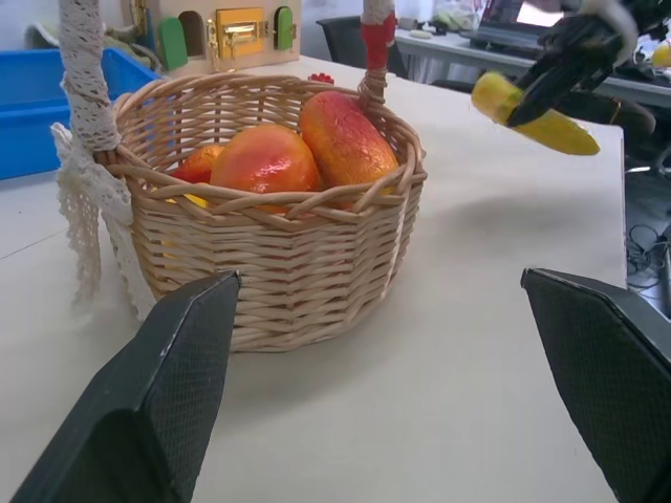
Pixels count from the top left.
**Question:** How far is point (290, 220) from me, looking through this camera, in inches?
**Answer:** Approx. 7.3 in.

**Question:** How far is point (187, 383) from me, looking through this camera, in inches?
**Answer:** Approx. 2.7 in.

**Question:** How far is point (559, 81) from me, looking through this camera, in inches?
**Answer:** Approx. 12.7 in.

**Question:** How far is point (200, 302) from me, looking through this camera, in inches?
**Answer:** Approx. 3.1 in.

**Question:** How far is point (233, 90) from me, looking through this camera, in inches?
**Answer:** Approx. 12.6 in.

**Question:** How far is point (433, 274) from me, looking through this camera, in inches?
**Answer:** Approx. 12.0 in.

